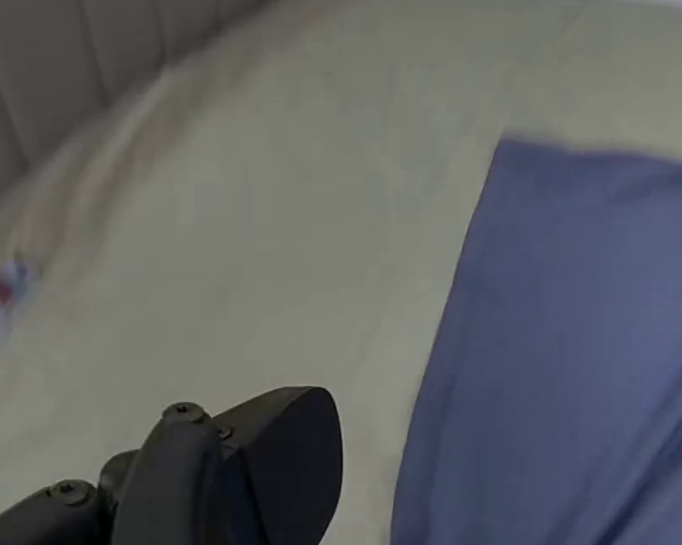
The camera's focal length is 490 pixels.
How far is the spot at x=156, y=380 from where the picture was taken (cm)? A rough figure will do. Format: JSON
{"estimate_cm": 35}
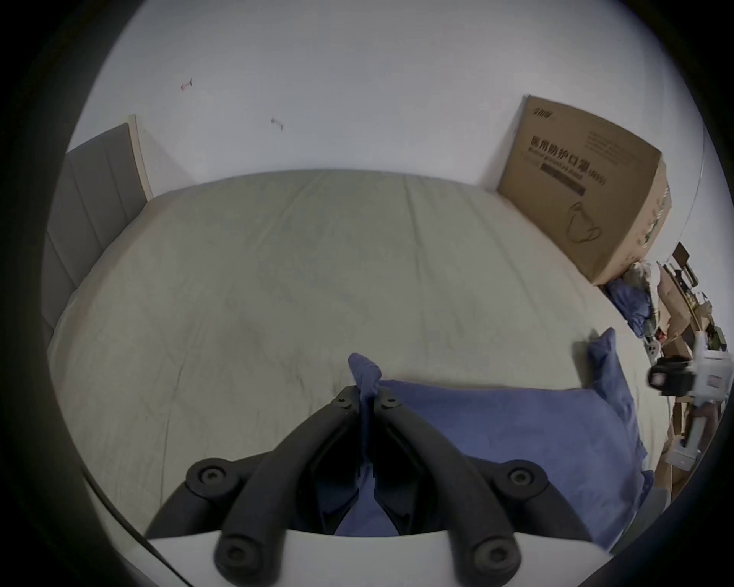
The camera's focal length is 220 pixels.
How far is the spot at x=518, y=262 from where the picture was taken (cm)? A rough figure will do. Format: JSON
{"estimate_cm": 39}
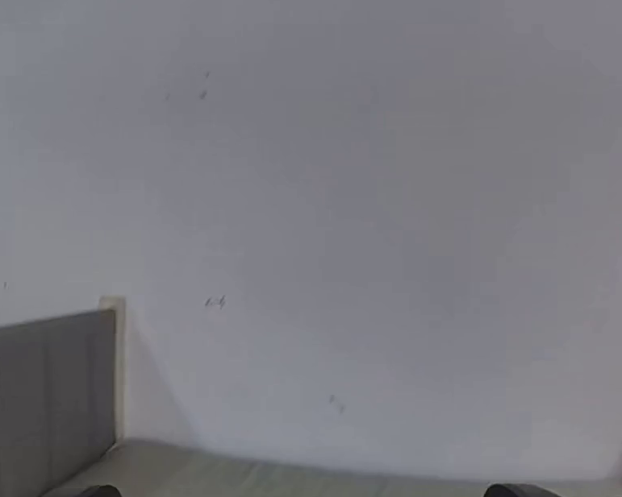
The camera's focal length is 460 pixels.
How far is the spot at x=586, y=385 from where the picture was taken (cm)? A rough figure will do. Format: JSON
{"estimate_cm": 103}
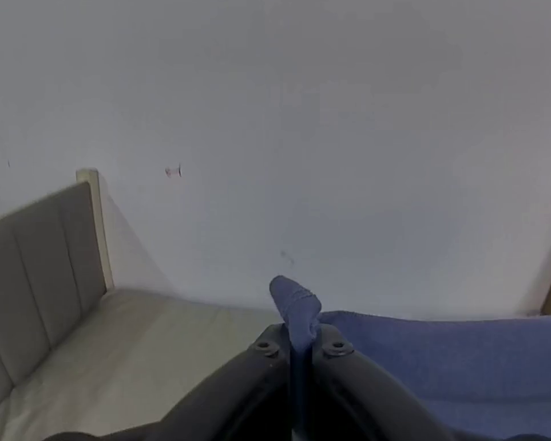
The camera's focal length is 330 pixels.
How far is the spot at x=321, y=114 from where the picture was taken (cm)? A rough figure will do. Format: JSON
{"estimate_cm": 77}
